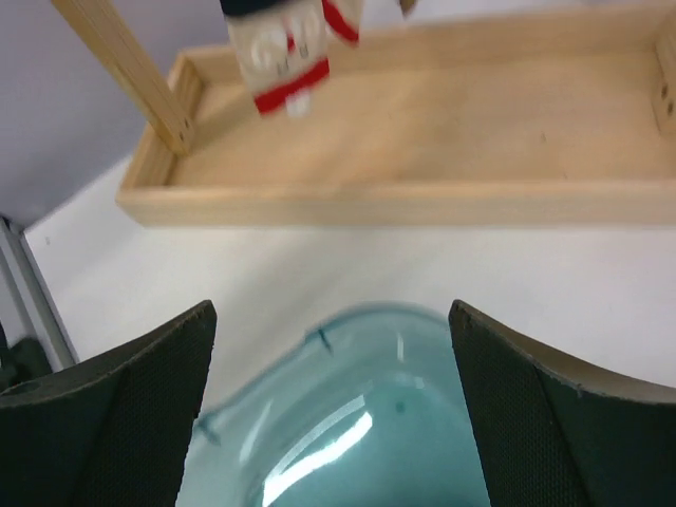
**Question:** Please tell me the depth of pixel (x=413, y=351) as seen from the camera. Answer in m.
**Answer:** 0.300

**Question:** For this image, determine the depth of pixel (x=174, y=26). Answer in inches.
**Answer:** 21.2

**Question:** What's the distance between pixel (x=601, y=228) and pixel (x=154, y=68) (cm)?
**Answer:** 47.2

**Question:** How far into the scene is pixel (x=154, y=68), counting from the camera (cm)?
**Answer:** 44.0

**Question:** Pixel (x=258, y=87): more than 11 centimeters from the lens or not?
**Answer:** Yes.

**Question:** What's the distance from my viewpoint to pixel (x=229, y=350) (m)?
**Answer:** 0.382

